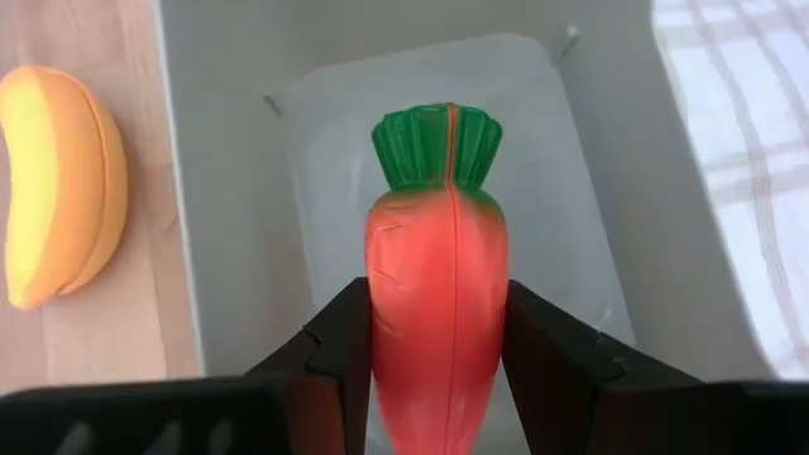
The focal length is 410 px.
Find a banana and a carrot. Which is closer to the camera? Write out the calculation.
Banana: at (57, 183), depth ≈ 14.4 cm
Carrot: at (435, 315), depth ≈ 8.5 cm
Compare the depths: 8.5 < 14.4
Answer: carrot
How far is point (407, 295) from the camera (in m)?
0.086
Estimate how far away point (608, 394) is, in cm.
5.7
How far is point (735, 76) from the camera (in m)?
0.156
